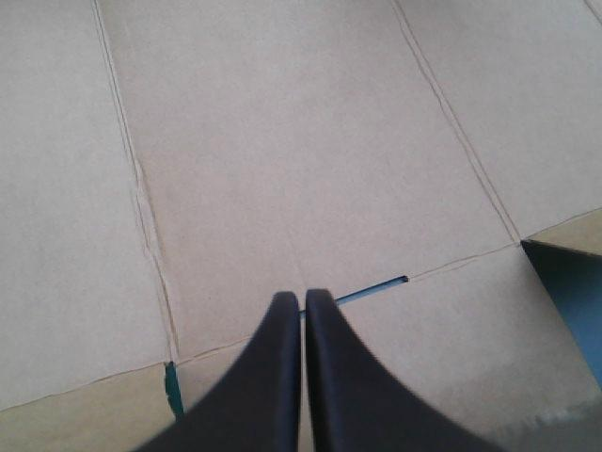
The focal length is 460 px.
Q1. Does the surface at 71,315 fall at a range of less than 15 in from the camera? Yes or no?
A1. yes

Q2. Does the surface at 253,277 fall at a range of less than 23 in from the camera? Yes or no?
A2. yes

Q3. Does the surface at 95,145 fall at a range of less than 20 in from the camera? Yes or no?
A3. yes

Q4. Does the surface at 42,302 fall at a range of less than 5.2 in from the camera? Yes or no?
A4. no

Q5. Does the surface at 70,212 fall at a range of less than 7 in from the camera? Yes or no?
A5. no

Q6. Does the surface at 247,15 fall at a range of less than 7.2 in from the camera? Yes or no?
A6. no

